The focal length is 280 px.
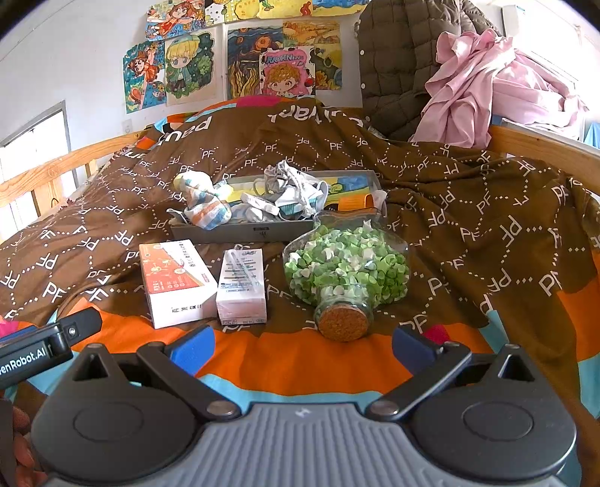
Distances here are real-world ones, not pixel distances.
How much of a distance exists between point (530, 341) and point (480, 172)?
306 mm

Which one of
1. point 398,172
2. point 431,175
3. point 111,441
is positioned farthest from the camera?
point 398,172

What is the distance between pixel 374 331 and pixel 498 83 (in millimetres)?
603

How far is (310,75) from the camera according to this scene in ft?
3.46

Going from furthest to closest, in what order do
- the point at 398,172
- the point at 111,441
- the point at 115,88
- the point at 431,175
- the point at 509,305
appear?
the point at 115,88
the point at 398,172
the point at 431,175
the point at 509,305
the point at 111,441

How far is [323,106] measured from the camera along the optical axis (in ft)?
2.59

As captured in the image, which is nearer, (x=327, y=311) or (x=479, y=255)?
(x=327, y=311)

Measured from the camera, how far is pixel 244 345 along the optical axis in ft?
0.85

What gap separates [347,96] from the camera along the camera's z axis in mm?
1113

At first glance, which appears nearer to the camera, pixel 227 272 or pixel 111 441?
pixel 111 441

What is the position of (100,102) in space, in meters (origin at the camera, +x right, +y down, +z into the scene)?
(-1.102, -0.851, 1.015)

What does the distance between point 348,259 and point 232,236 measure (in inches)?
7.97

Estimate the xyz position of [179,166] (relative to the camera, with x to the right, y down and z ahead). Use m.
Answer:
(-0.330, -0.247, 0.655)

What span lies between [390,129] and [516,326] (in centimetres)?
79.6

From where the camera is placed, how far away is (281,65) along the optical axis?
1024mm

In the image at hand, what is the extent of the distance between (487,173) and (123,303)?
547 millimetres

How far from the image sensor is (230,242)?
1.386 ft

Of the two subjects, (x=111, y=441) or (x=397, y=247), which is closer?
(x=111, y=441)

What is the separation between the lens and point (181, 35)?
2.960 feet

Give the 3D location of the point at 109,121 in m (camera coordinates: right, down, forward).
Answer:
(-1.041, -0.744, 1.080)

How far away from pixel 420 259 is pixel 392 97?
2.304 ft

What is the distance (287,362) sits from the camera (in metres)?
0.23

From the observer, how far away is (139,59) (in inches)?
36.68
